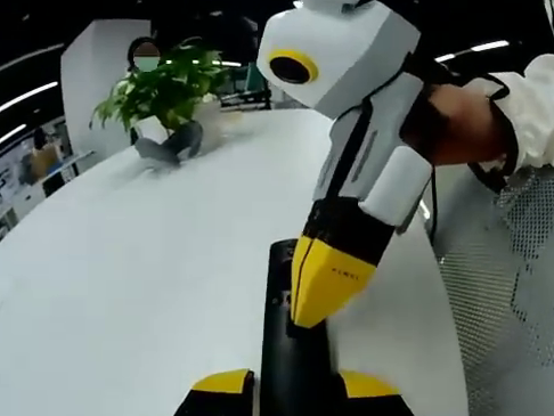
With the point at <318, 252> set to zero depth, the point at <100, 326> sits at 4.4 cm.
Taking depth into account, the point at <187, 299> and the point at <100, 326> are 8.7 cm apart.
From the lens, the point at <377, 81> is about 9.4 cm away.
